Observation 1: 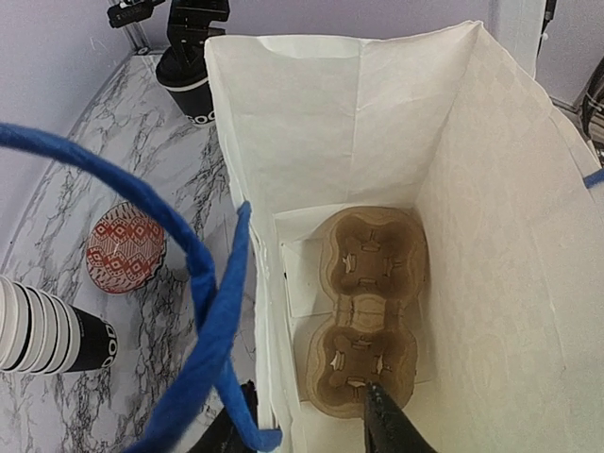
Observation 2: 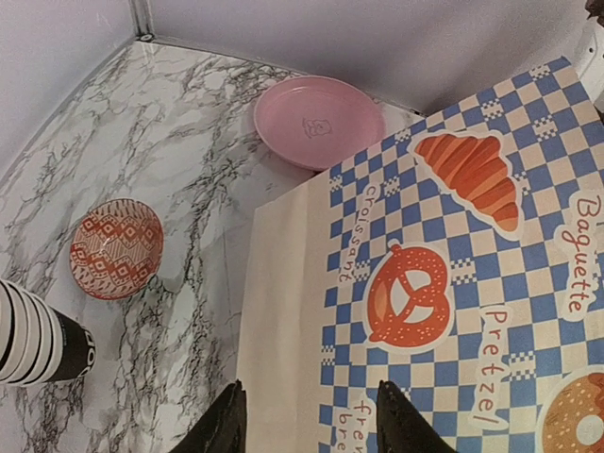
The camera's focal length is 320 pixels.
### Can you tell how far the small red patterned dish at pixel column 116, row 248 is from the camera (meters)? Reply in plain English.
That's 0.343 meters.

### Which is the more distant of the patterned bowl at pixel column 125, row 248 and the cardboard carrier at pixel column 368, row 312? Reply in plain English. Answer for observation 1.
The patterned bowl, I'd say.

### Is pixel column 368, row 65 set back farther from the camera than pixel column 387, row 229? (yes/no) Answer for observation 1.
No.

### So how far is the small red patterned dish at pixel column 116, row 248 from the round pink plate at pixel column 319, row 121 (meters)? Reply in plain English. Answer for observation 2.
They're about 0.344 meters apart.

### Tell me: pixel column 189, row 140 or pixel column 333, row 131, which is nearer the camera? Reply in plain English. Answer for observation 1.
That's pixel column 333, row 131.

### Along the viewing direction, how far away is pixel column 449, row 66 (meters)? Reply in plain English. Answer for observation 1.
Somewhere near 0.158 meters.

